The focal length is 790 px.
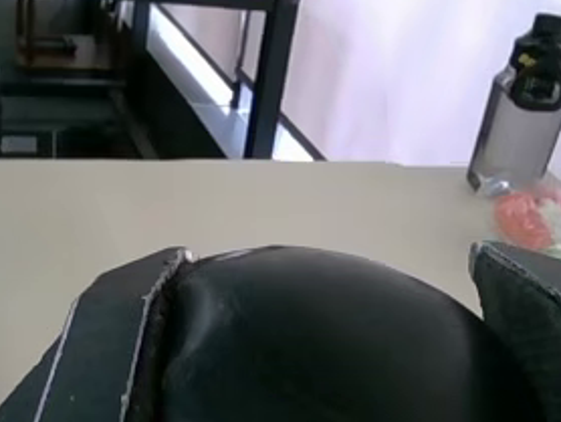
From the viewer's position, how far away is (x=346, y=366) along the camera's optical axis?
7.0 cm

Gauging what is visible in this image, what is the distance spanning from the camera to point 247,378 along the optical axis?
0.07 m

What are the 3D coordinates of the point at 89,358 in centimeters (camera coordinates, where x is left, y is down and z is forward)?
(1.7, 1.3, 6.9)

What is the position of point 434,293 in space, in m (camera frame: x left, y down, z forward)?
(-0.016, 0.009, 0.083)

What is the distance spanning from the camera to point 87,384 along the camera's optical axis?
2.60 inches

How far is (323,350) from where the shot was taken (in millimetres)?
71

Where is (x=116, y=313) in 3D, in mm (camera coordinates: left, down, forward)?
(16, 10, 74)

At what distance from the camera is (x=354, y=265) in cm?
8.4

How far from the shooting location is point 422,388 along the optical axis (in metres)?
0.07

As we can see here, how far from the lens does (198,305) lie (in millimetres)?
77

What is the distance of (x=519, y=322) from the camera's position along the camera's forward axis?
3.15 inches

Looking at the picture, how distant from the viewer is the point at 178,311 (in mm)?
79
